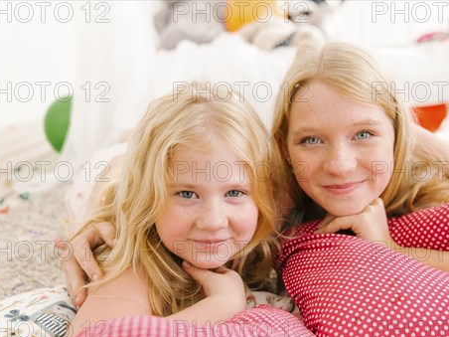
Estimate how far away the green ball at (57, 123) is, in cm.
208.0
